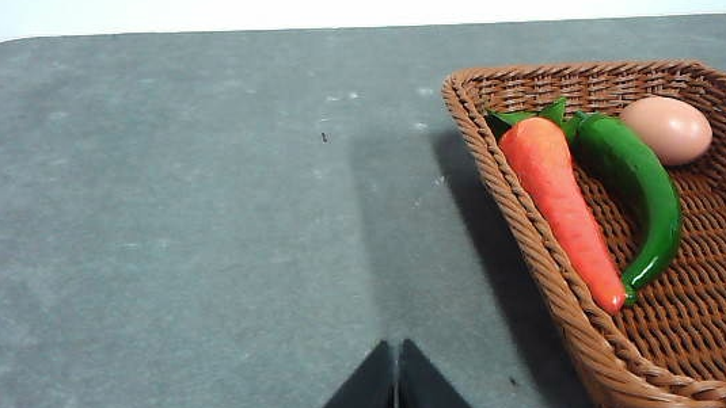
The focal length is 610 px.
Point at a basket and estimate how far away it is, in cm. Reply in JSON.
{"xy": [551, 290], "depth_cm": 23.5}
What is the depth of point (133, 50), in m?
0.655
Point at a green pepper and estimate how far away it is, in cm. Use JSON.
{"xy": [639, 190], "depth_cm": 35.1}
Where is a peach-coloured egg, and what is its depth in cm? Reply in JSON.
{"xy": [668, 128], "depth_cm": 39.7}
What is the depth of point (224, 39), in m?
0.690
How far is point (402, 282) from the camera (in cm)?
33.4
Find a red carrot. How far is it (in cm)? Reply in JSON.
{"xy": [562, 201], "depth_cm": 32.5}
